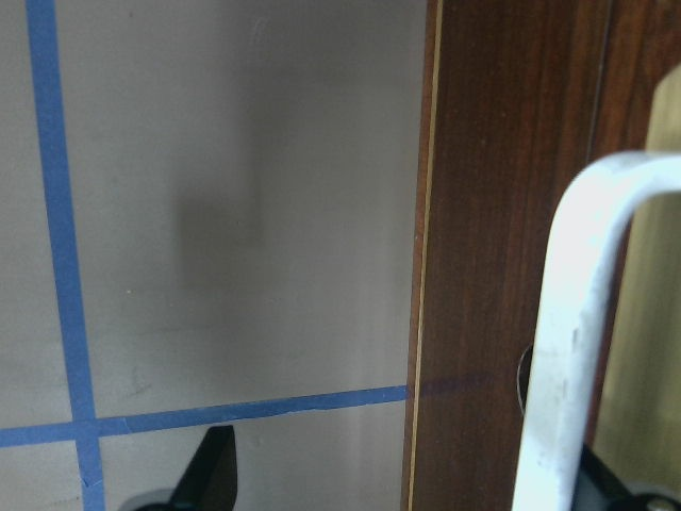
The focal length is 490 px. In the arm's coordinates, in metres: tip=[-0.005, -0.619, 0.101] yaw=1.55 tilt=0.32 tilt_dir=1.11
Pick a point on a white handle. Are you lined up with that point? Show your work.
White handle: at (597, 207)
Going straight down, the gripper lands at: (310, 320)
Error right in the picture: about 0.026 m
Error up in the picture: about 0.080 m
Picture right, in the arm's axes = (cos(yaw), sin(yaw)) = (cos(1.55), sin(1.55)) = (0.021, 1.000)
Picture up, in the arm's axes = (-sin(yaw), cos(yaw)) = (-1.000, 0.021)
Move = error right * picture right + error up * picture up = 0.026 * (0.021, 1.000) + 0.080 * (-1.000, 0.021) = (-0.079, 0.028) m
Goal = tip + move = (-0.005, -0.619) + (-0.079, 0.028) = (-0.084, -0.591) m
Length of the move = sqrt((-0.079)^2 + 0.028^2) = 0.084 m
Lined up (within 0.02 m)? 0.084 >= 0.02, so no
